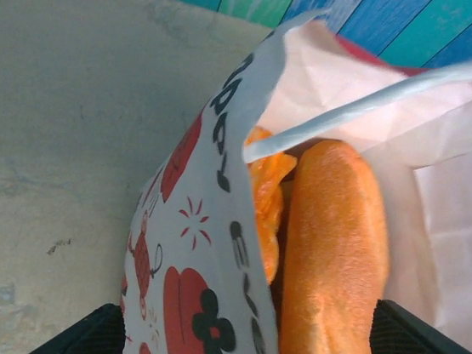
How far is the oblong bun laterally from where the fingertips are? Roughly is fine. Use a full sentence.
The left/right gap between the gripper fingers and the oblong bun measures 48 mm right.
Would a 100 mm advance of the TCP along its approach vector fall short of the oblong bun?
no
